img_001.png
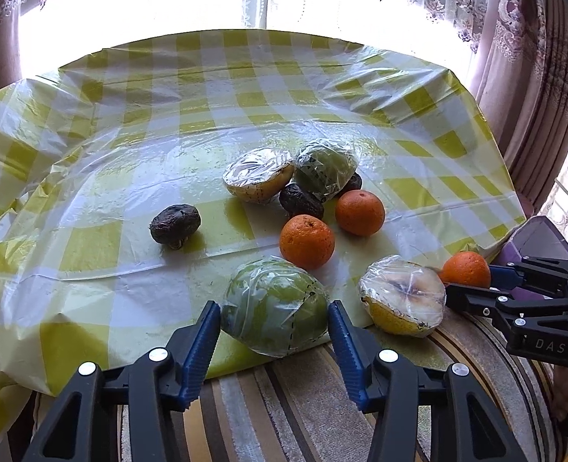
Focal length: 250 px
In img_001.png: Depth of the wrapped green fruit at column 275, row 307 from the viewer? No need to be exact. Roughly 10 cm.
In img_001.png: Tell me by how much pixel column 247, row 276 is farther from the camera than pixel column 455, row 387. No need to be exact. 6 cm.
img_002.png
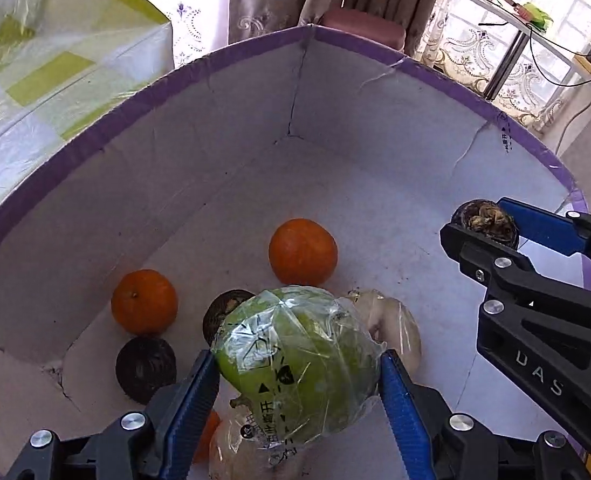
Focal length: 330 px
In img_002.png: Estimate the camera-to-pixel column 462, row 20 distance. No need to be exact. Roughly 118 cm.
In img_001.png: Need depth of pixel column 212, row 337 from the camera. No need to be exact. The camera is 10 cm from pixel column 212, row 337.
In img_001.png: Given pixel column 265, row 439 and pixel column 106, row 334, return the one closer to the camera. Pixel column 265, row 439 is in front.
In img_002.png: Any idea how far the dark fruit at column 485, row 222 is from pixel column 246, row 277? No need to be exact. Roughly 15 cm in a straight line.
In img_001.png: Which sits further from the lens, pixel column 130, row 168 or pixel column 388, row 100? Pixel column 388, row 100, it's more distant.
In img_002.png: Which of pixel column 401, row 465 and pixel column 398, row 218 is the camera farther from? pixel column 398, row 218
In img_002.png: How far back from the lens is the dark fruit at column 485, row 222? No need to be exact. I'd estimate 14 cm.
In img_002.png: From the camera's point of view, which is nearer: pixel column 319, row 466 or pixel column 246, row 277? Looks like pixel column 319, row 466.
